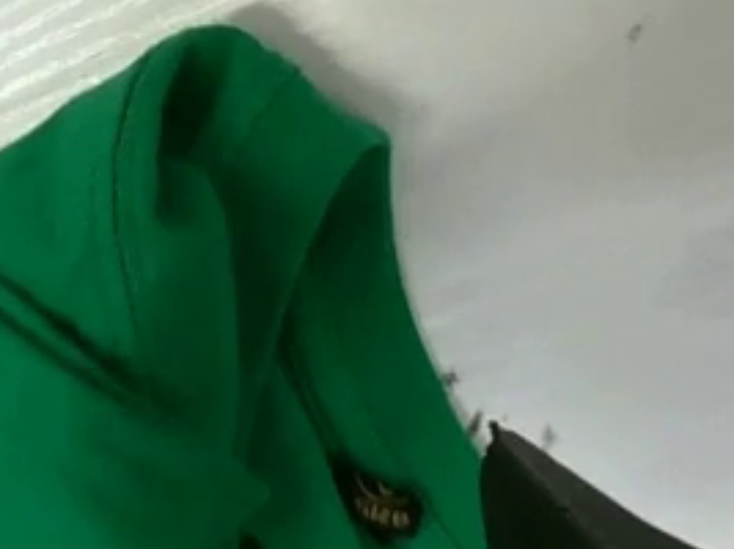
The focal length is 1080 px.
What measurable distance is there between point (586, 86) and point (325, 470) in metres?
0.087

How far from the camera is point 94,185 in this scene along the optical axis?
0.625 feet

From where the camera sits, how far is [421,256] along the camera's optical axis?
0.672ft

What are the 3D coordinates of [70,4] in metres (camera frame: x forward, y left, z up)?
(0.205, 0.057, 0.052)

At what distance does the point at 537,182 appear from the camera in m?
0.198

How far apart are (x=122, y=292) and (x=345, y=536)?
2.61 inches

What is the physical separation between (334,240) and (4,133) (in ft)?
0.233

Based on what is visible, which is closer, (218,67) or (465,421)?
(218,67)

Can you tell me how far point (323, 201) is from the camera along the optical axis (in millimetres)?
192

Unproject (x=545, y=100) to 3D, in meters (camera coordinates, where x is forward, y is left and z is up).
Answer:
(0.195, -0.031, 0.031)

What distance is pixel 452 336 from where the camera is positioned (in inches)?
8.18

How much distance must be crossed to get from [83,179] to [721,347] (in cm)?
11.9

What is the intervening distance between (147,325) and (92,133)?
3.6cm

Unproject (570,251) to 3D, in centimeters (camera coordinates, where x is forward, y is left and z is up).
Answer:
(20.0, -3.6, 0.4)

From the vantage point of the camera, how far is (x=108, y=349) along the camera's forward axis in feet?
0.653

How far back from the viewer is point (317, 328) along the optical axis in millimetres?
208

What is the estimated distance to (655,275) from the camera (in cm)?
19.9

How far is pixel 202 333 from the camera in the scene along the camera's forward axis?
0.634ft

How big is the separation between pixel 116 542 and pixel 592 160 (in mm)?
117
